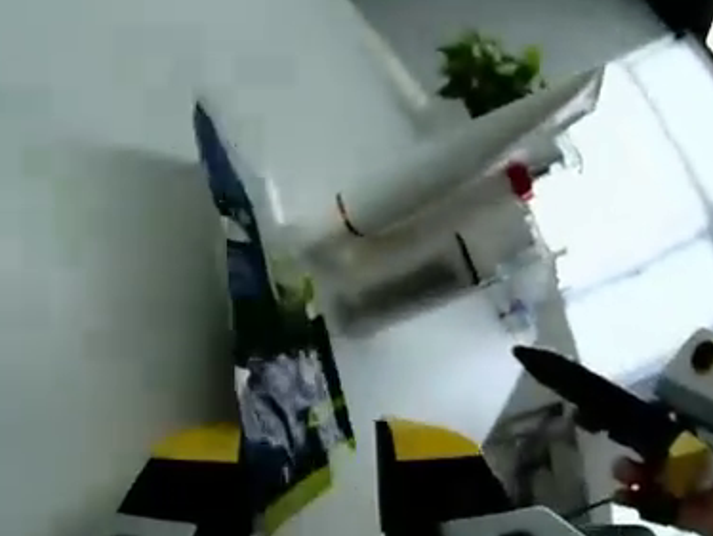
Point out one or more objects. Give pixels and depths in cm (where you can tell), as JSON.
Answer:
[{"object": "dark sachet", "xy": [275, 371]}, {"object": "white tube", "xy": [456, 164], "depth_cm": 18.8}]

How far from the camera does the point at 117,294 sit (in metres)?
0.113

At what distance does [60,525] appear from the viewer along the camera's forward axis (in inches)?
2.62

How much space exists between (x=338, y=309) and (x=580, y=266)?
223.2cm

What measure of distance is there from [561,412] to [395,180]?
6.986 feet

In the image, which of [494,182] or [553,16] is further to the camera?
[553,16]

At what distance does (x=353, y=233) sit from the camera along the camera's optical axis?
217 millimetres

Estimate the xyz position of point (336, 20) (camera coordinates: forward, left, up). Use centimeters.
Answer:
(67.9, 2.6, 47.9)

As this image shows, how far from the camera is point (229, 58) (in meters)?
0.243

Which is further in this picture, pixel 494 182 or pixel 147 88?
pixel 494 182

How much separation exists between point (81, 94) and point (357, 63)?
22.94 inches

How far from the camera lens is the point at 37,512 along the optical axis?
0.207ft

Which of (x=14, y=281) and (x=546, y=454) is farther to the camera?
(x=546, y=454)

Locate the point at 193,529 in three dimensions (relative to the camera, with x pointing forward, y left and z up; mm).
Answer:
(64, 30, -53)

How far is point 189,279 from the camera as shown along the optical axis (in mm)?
144

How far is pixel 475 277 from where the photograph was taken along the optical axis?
0.654 ft

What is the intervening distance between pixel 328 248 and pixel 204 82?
121 mm

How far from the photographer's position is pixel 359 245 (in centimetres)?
22.2
